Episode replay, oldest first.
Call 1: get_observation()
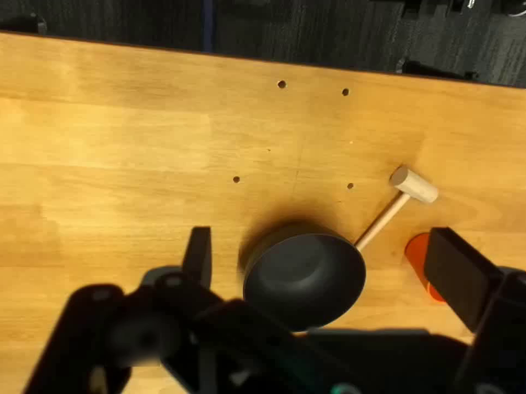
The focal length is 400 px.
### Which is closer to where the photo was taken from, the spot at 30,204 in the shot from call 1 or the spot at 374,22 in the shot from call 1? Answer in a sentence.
Depth-wise, of the spot at 30,204 in the shot from call 1 and the spot at 374,22 in the shot from call 1, the nearer is the spot at 30,204 in the shot from call 1.

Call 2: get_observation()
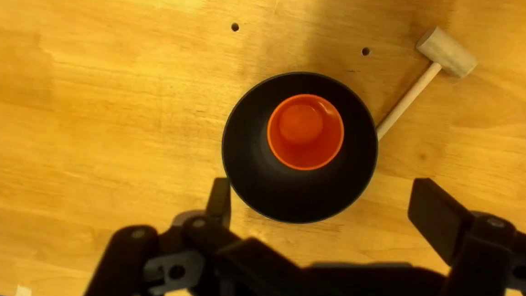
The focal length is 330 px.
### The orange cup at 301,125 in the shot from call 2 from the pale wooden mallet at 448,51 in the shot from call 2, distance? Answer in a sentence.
The vector from the orange cup at 301,125 in the shot from call 2 to the pale wooden mallet at 448,51 in the shot from call 2 has a length of 18.1 cm.

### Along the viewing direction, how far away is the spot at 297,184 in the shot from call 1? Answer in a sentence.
In camera coordinates, the spot at 297,184 in the shot from call 1 has a depth of 54.1 cm.

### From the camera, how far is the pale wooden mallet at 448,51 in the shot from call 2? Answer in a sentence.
From where the picture was taken, the pale wooden mallet at 448,51 in the shot from call 2 is about 37.3 cm away.

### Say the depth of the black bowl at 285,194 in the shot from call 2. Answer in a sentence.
From where the picture was taken, the black bowl at 285,194 in the shot from call 2 is about 43.0 cm away.

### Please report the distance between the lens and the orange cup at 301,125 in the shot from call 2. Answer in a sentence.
The distance between the camera and the orange cup at 301,125 in the shot from call 2 comes out to 42.8 cm.

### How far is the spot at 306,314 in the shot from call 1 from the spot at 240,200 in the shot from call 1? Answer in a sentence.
The segment joining the spot at 306,314 in the shot from call 1 and the spot at 240,200 in the shot from call 1 has a length of 21.0 cm.

